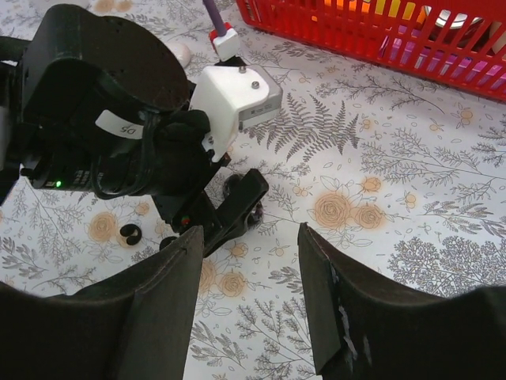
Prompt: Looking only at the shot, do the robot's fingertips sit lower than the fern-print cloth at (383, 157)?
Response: yes

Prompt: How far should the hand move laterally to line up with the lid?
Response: right by 0.203 m

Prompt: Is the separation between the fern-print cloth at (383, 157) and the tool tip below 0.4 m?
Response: yes

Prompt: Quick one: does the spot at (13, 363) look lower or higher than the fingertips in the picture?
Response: lower

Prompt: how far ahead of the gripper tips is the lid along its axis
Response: 0.243 m

